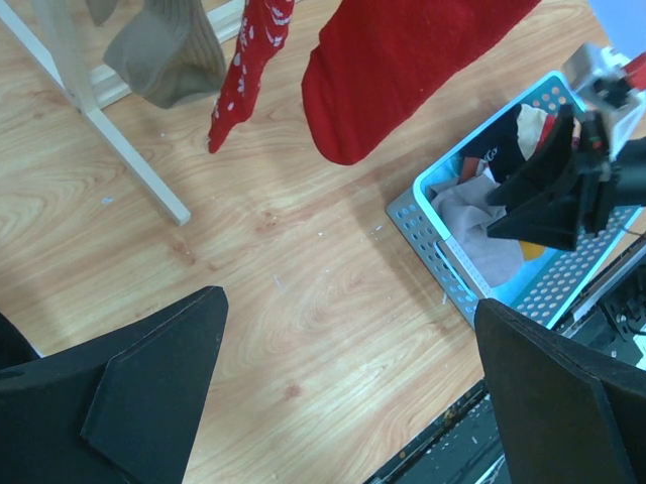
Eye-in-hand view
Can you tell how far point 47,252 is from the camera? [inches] 15.0 in
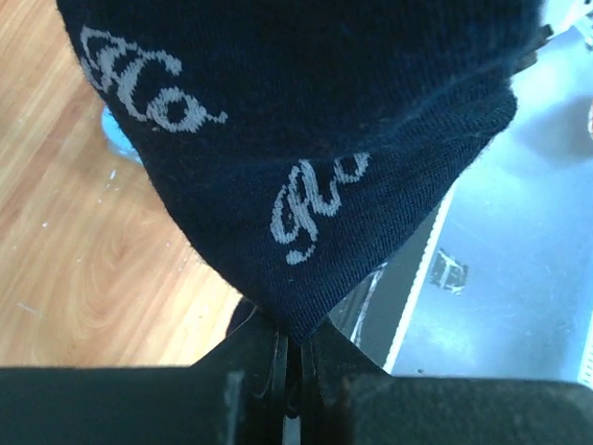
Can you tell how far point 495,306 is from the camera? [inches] 23.6 in
